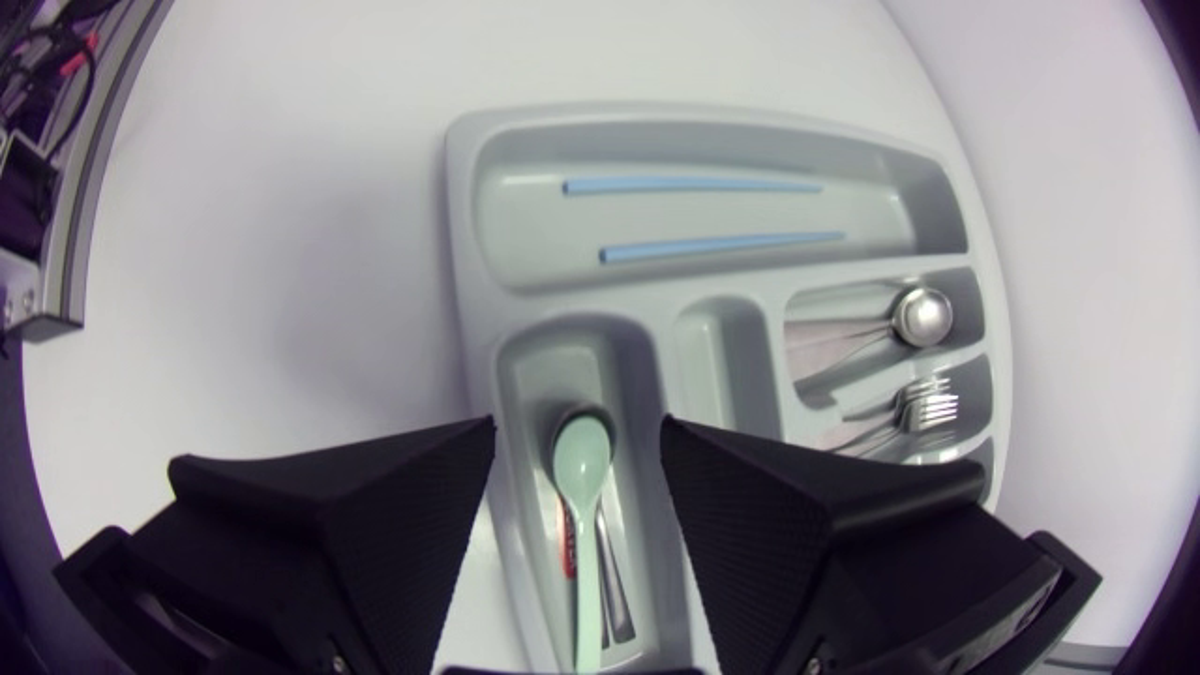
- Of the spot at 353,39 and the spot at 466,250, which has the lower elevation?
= spot at 353,39
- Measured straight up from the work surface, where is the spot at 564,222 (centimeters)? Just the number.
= 0.0
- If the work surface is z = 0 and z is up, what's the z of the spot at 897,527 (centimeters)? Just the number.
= 15.2
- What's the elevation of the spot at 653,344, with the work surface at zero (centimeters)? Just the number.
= 4.1
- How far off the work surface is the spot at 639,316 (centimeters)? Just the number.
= 4.0
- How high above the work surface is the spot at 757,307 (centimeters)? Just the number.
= 4.5
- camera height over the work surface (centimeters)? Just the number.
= 18.2
